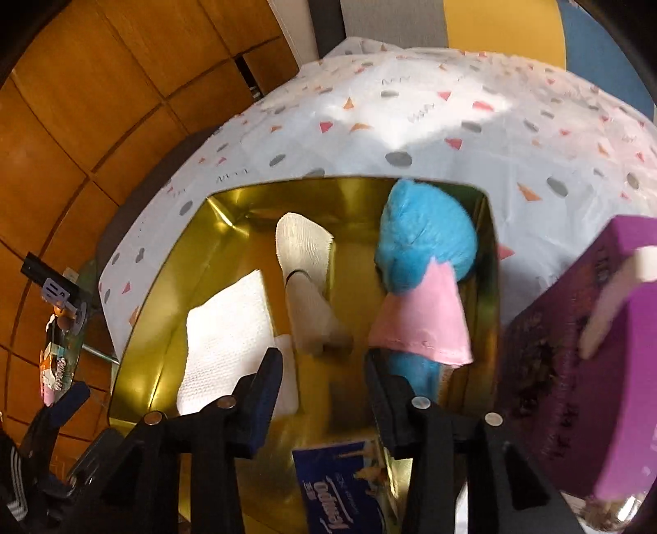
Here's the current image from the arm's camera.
Input: Compare pixel (x=454, y=335) with pixel (x=227, y=329): which one is closer to the camera?
Output: pixel (x=454, y=335)
Input: Which is nearer to us in this shot, pixel (x=341, y=284) or pixel (x=385, y=151)?
Output: pixel (x=341, y=284)
Input: So how far away from us is pixel (x=237, y=126) in this picture in millimetres?
Output: 490 millimeters
Input: i need the depth for pixel (x=233, y=306)
(in millimetres)
Output: 219 millimeters
Input: In this picture, how far from the camera is pixel (x=396, y=291) in millimetres?
Output: 126 millimeters
Input: how far apart pixel (x=396, y=291) and pixel (x=454, y=335)
(in millimetres)
Output: 39 millimeters
